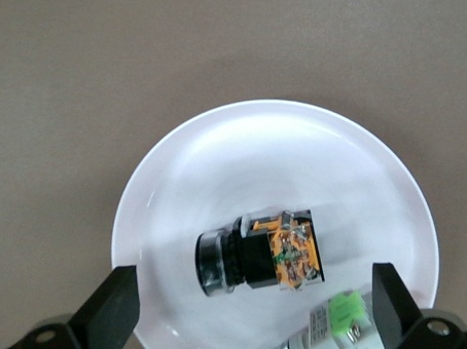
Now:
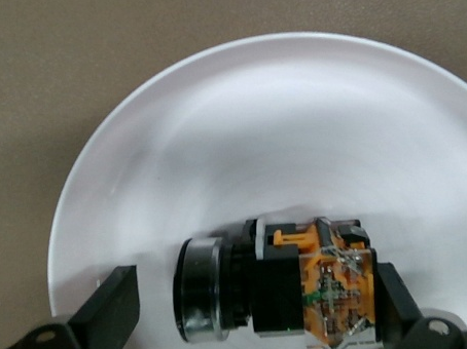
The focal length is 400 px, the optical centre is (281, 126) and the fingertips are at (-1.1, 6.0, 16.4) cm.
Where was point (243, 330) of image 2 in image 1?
[241, 285]
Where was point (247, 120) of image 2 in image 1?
[231, 154]
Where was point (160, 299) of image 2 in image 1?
[188, 270]
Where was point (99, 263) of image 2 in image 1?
[144, 250]
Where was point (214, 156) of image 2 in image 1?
[212, 177]
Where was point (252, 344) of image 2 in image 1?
[249, 293]
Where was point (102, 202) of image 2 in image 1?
[143, 211]
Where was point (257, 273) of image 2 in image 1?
[244, 247]
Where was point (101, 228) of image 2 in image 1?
[143, 228]
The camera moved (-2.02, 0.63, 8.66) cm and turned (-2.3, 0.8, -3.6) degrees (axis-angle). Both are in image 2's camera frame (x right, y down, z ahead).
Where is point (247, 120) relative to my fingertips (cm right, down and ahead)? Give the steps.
Same point in image 1: (231, 154)
Lens distortion: small
Corrected for the turn = (231, 154) rotated by (2.3, -0.8, 3.6) degrees = (224, 135)
Parallax in x = 224 - 247 = -23 px
Pixels from centre = 224 - 281 = -57 px
Depth = (focal length · move right - pixels from centre · move ahead) / parallax = (400 · (-2.02) - (-57) · 8.66) / (-23) = (-808 - (-493.62)) / (-23) = -314.38 / (-23) = 13.7 cm
Right of the camera = (x - centre x) · depth / focal length = (247 - 281) · 13.7 / 400 = -1.2 cm
Down from the camera = (y - centre y) · depth / focal length = (120 - 126) · 13.7 / 400 = -0.2 cm
From the fingertips = (right, down, depth) - fingertips = (-1.2, -0.2, 13.7) - (-1.1, 6.0, 16.4) = (-0.1, -6.2, -2.7) cm
Between the fingers? no
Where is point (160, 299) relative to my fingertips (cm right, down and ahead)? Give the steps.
Same point in image 1: (188, 270)
Lens distortion: small
Corrected for the turn = (188, 270) rotated by (2.3, -0.8, 3.6) degrees = (175, 246)
Parallax in y = 246 - 299 = -53 px
Pixels from centre = 246 - 126 = 120 px
Depth = (focal length · move down - pixels from centre · move ahead) / parallax = (400 · 0.63 - 120 · 8.66) / (-53) = (252 - 1039.2) / (-53) = -787.2 / (-53) = 14.9 cm
Right of the camera = (x - centre x) · depth / focal length = (160 - 281) · 14.9 / 400 = -4.5 cm
Down from the camera = (y - centre y) · depth / focal length = (299 - 126) · 14.9 / 400 = 6.4 cm
From the fingertips = (right, down, depth) - fingertips = (-4.5, 6.4, 14.9) - (-1.1, 6.0, 16.4) = (-3.4, 0.4, -1.5) cm
Between the fingers? maybe
